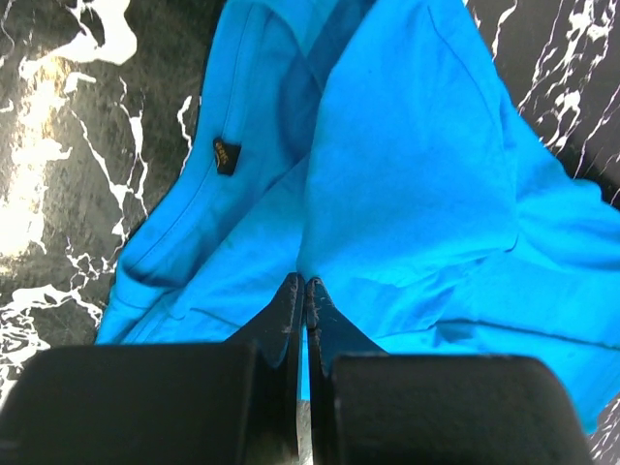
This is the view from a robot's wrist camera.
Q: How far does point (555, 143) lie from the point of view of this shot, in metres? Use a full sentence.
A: The camera is separated from point (555, 143) by 0.288 m.
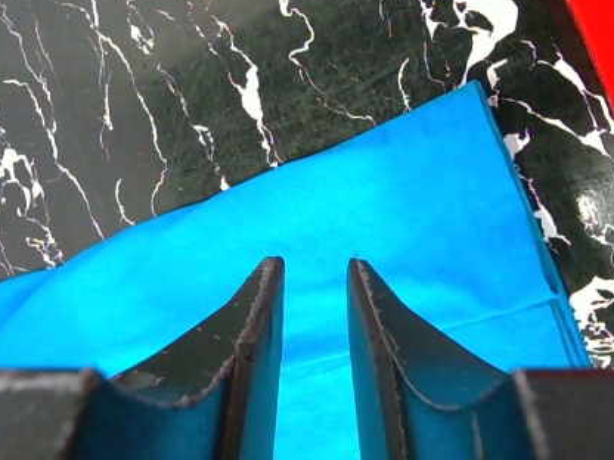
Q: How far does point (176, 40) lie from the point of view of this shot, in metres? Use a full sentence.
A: The camera is separated from point (176, 40) by 0.320 m.
